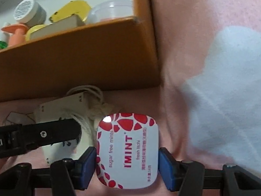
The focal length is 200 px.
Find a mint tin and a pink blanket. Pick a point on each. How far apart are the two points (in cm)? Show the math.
Mint tin: at (127, 152), depth: about 13.0 cm
Pink blanket: at (251, 5), depth: about 7.7 cm
Gap across the image: about 10.2 cm
Depth gap = 13.0 - 7.7 = 5.3 cm
Total distance = sqrt(gap across the image^2 + depth gap^2) = sqrt(10.2^2 + 5.3^2) = 11.5 cm
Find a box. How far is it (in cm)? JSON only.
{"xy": [66, 52], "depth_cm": 12.1}
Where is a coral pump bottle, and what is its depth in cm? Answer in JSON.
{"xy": [15, 32], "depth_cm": 23.6}
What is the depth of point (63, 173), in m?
0.082
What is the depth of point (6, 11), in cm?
29.0
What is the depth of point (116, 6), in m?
0.169
